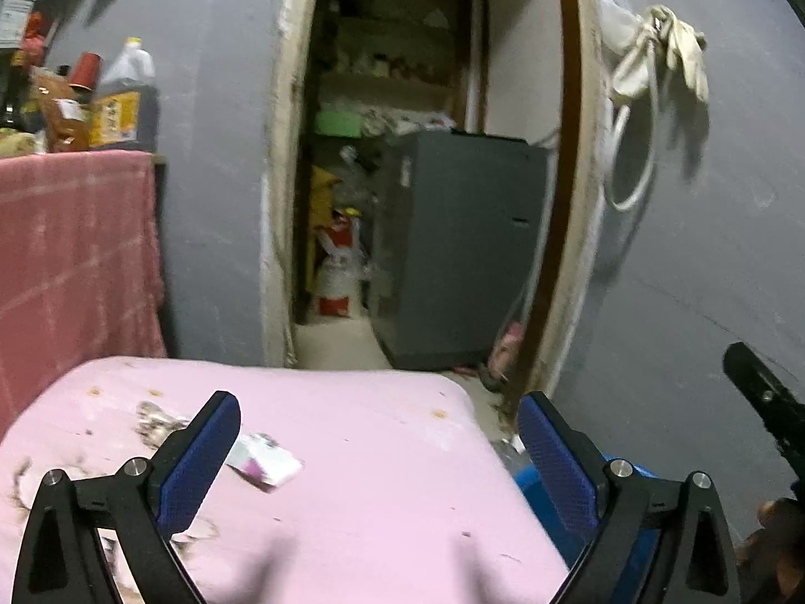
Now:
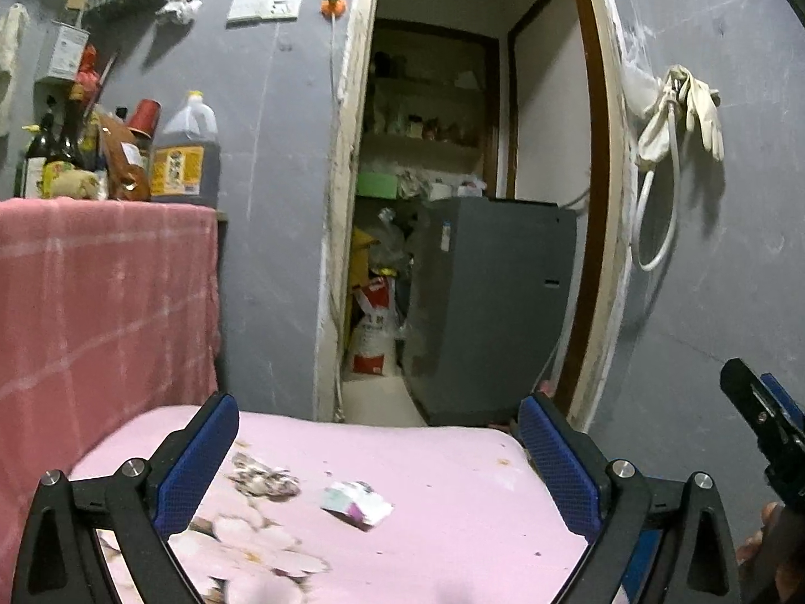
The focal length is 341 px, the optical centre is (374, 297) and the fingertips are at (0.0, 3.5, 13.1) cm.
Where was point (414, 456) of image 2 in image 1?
[335, 404]
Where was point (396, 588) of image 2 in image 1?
[286, 564]
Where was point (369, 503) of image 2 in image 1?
[271, 460]
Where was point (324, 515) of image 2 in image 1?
[227, 472]
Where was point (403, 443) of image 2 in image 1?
[326, 389]
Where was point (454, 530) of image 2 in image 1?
[368, 496]
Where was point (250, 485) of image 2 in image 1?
[153, 437]
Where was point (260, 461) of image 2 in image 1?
[166, 411]
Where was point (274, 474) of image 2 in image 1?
[176, 424]
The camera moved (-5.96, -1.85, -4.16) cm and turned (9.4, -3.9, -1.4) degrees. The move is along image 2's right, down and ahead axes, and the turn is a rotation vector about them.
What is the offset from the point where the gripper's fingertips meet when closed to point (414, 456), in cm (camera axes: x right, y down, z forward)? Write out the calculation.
Same point in image 1: (335, 404)
Lens distortion: too large to triangulate
Depth: about 32.8 cm
Right of the camera: about 4.2 cm
Down from the camera: about 16.6 cm
From the fingertips = (right, down, depth) - fingertips = (4.2, 16.6, 32.8) - (0.0, 3.5, 13.1) = (4.2, 13.1, 19.7) cm
Would the fingertips close on that exact spot? no
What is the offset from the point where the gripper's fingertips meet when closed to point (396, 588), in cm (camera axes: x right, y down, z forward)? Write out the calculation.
Same point in image 1: (286, 564)
Lens distortion: too large to triangulate
Depth: about 16.3 cm
Right of the camera: about 1.4 cm
Down from the camera: about 19.2 cm
From the fingertips = (right, down, depth) - fingertips = (1.4, 19.2, 16.3) - (0.0, 3.5, 13.1) = (1.4, 15.7, 3.2) cm
Would the fingertips close on that exact spot? no
